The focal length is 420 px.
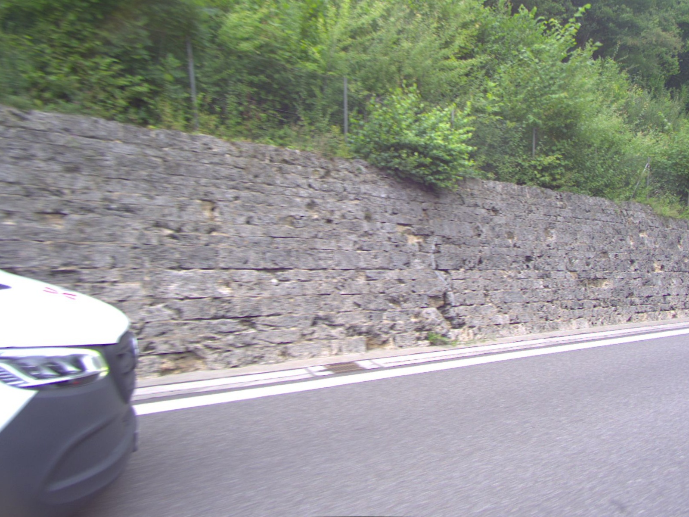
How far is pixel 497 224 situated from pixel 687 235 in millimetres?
8684

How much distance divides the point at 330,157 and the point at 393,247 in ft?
5.98

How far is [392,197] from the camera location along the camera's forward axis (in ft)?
24.8

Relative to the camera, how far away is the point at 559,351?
6.81m

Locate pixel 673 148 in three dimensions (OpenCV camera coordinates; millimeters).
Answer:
(10292, -3302, 12833)

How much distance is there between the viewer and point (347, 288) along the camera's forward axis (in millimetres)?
6728

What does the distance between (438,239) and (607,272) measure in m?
5.35

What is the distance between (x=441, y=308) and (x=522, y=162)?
4.62 metres

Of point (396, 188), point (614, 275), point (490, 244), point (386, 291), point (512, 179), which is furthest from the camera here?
point (614, 275)

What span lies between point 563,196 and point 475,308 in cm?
437

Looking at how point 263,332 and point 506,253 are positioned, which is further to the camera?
point 506,253

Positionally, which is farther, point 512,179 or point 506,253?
point 512,179

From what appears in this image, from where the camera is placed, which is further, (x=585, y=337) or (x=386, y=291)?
(x=585, y=337)

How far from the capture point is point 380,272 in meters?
7.02

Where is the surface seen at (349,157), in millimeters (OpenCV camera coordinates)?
(99, -1845, 8054)

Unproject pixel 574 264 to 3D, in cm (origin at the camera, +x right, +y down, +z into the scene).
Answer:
(537, 14, 966)

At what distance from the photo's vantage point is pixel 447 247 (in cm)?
790

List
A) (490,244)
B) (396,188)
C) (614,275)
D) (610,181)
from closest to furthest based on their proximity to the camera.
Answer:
1. (396,188)
2. (490,244)
3. (614,275)
4. (610,181)

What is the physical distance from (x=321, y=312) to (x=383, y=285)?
124 centimetres

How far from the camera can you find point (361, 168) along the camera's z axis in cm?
740

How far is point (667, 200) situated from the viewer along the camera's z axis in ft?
43.4

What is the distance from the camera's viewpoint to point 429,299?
24.5 feet

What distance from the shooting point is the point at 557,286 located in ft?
30.1
